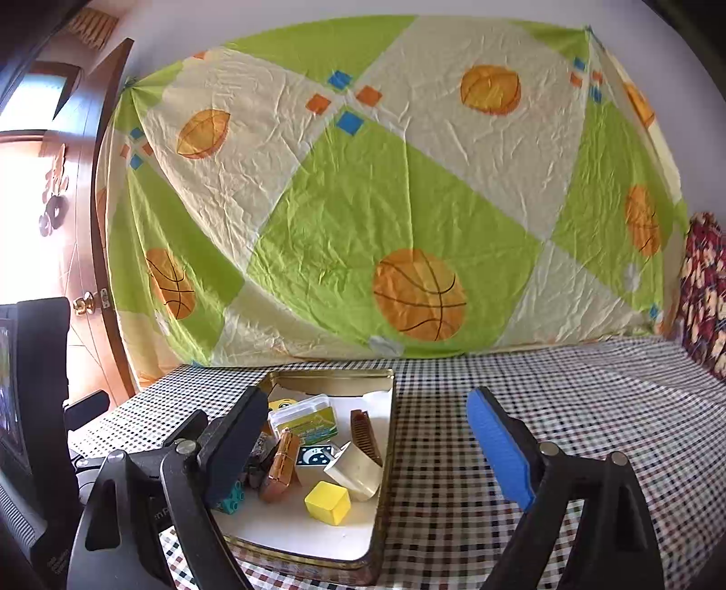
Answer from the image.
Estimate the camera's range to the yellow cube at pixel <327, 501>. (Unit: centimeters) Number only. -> 19.3
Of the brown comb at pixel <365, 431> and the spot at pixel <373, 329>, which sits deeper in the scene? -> spot at pixel <373, 329>
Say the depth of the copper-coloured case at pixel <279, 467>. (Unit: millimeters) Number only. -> 217
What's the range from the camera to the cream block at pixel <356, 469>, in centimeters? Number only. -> 22.0
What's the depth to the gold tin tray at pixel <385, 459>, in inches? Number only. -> 8.5
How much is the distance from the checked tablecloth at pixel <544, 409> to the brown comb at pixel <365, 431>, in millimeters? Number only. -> 243
